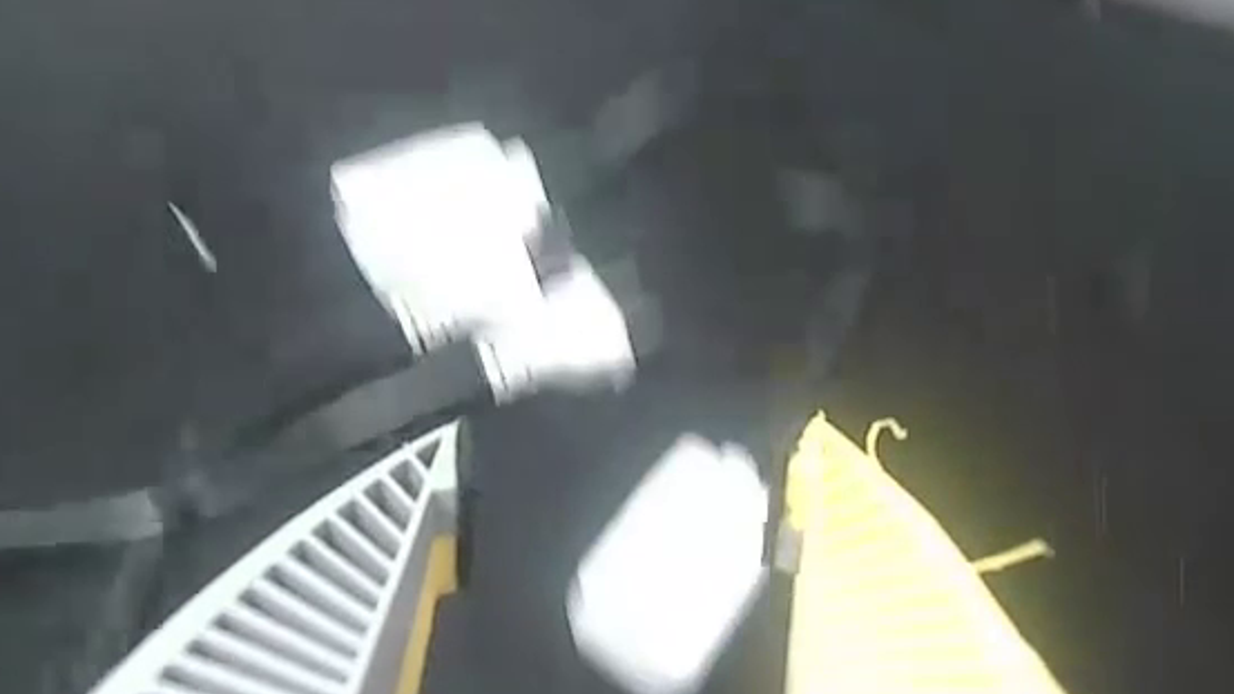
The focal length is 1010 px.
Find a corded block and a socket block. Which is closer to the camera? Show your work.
Corded block: at (670, 567), depth ≈ 24.3 cm
Socket block: at (445, 226), depth ≈ 29.4 cm
Compare the depths: 24.3 < 29.4
Closer to the camera: corded block
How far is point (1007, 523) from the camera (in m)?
0.267
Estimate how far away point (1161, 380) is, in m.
0.305
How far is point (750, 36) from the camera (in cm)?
38.0
